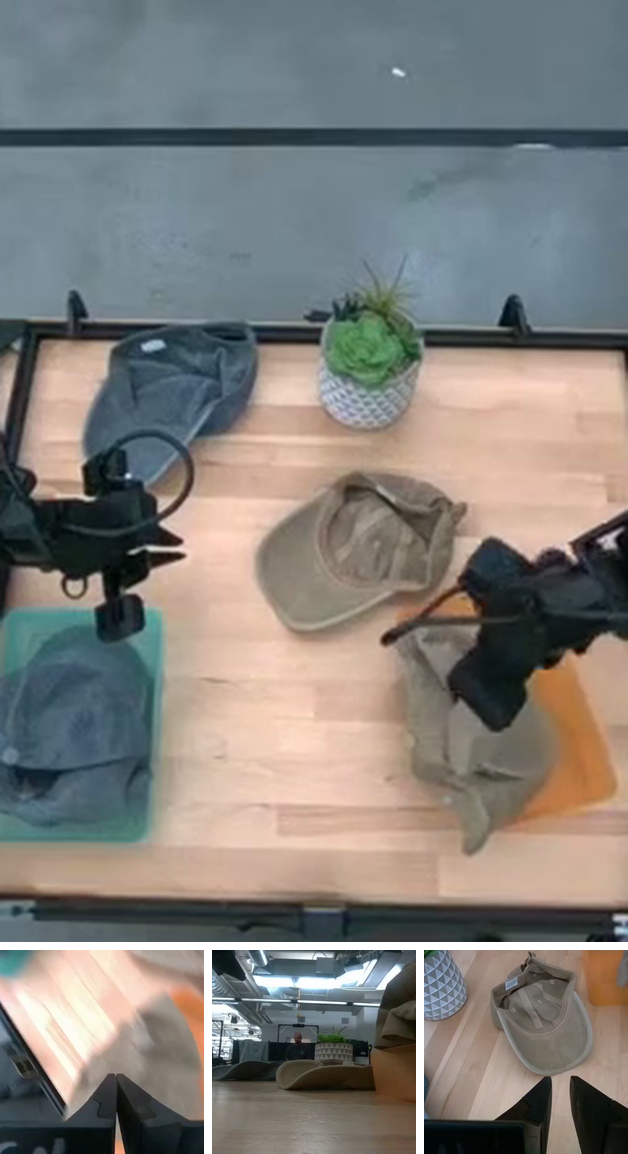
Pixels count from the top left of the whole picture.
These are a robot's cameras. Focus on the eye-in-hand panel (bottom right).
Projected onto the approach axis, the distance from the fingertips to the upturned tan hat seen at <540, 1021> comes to 0.281 m.
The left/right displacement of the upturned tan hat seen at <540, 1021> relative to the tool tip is 0.008 m left.
